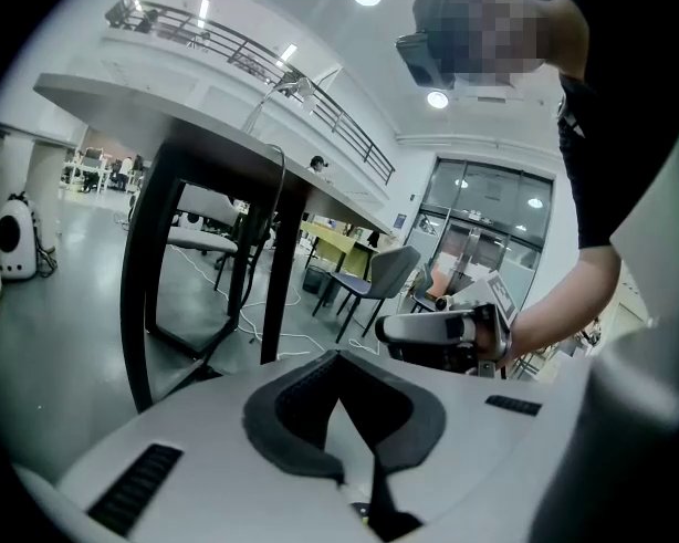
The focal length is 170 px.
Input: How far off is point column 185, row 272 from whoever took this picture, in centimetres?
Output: 109 centimetres
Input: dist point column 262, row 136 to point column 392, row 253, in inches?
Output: 167 inches
